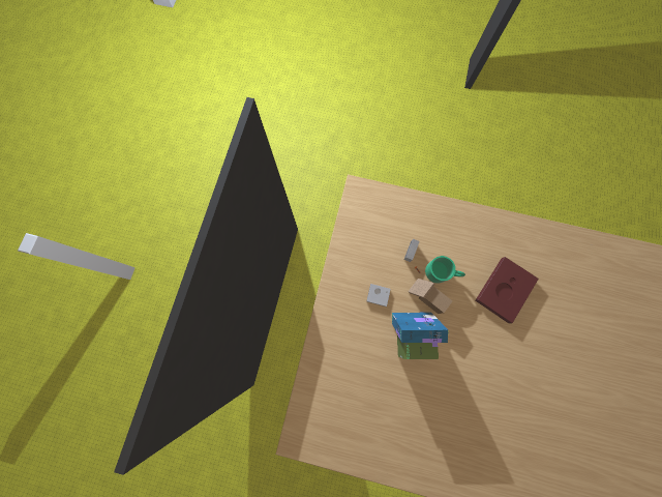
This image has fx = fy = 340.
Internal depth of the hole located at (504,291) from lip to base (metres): 0.007
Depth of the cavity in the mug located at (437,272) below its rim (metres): 0.055
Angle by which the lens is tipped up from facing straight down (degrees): 14
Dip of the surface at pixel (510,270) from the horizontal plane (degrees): 0
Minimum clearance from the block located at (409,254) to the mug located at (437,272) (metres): 0.049
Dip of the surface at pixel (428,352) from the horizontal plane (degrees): 0
